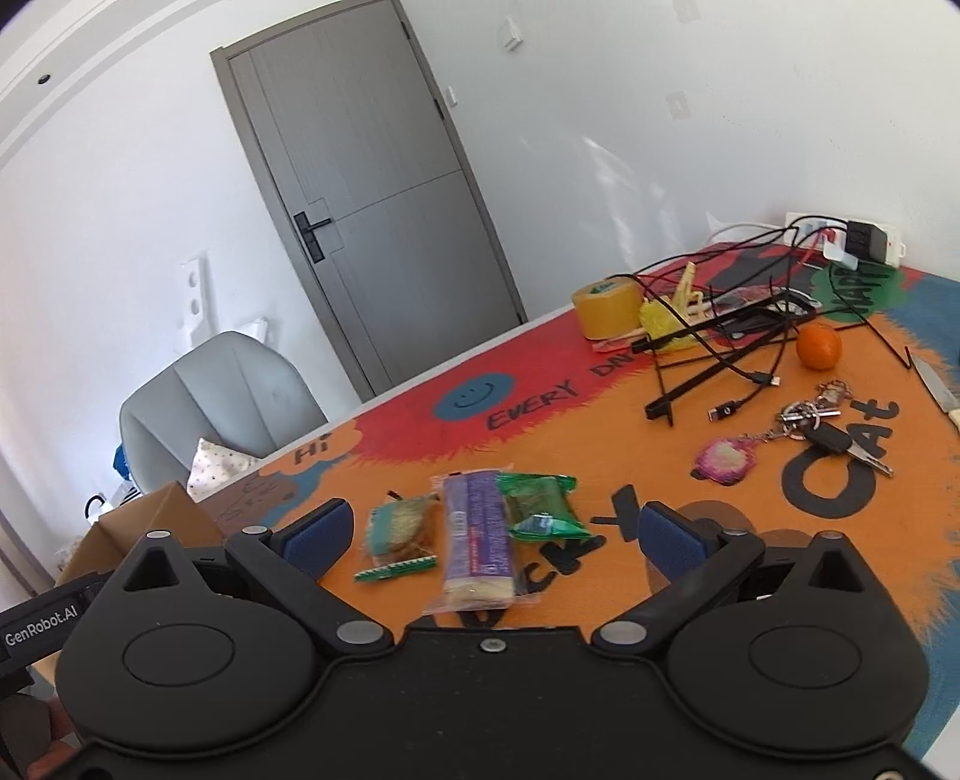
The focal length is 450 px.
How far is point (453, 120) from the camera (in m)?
1.720
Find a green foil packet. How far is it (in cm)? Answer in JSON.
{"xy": [537, 504], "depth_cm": 27.0}
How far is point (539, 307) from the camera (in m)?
1.931
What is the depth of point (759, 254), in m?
0.572
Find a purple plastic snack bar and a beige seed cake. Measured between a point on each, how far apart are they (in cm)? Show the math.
Purple plastic snack bar: at (477, 534), depth ≈ 26.7 cm
Beige seed cake: at (399, 528), depth ≈ 31.4 cm
Offset in the image plane ≈ 6.0 cm
Depth offset = 31.4 − 26.7 = 4.7 cm
Total distance = √(offset in the image plane² + depth offset²) = √(6.0² + 4.7²) = 7.6 cm
